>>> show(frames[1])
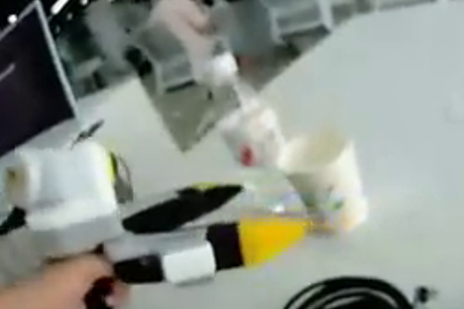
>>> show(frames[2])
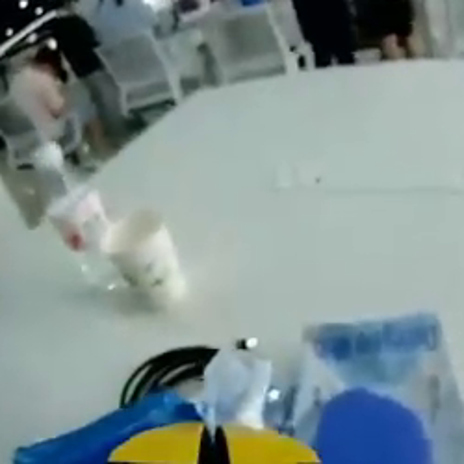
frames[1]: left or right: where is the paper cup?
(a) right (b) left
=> a
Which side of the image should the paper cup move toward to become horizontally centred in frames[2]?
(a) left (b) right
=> b
